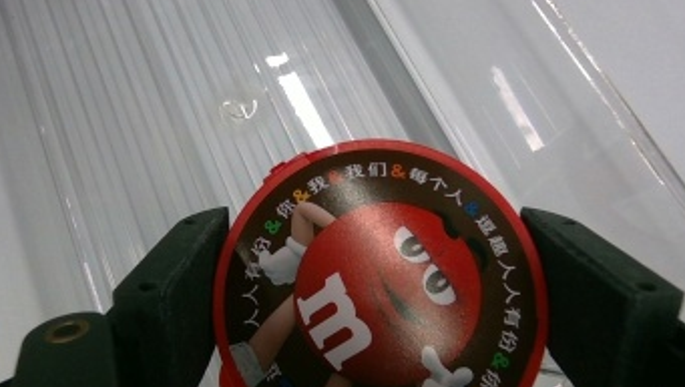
Of the round red-lidded candy tub at (384, 301) and pixel (350, 41), the camera is farther from pixel (350, 41).
Of pixel (639, 267) and pixel (661, 109), the camera is farther from pixel (661, 109).
Of pixel (107, 191) and pixel (181, 27), the camera is farther from pixel (181, 27).
Judging by eye, pixel (475, 167) is 6.9 inches from the camera.
From the lens, pixel (675, 257) is about 6.6 inches away.
